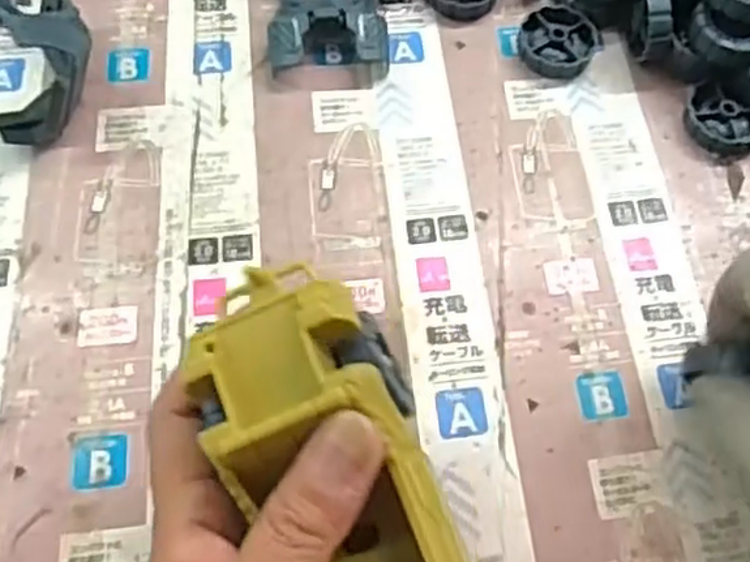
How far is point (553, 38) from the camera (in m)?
0.436
